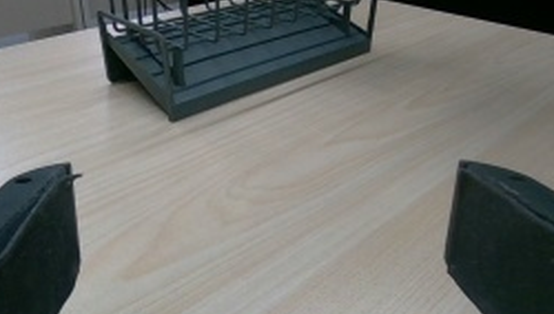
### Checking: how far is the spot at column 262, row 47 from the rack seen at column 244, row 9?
3.4 cm.

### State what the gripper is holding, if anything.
Nothing

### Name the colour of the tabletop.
Light wood beige

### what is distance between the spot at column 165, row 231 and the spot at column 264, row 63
19.6 cm.

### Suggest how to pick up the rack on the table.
Grip its frame and keep it level

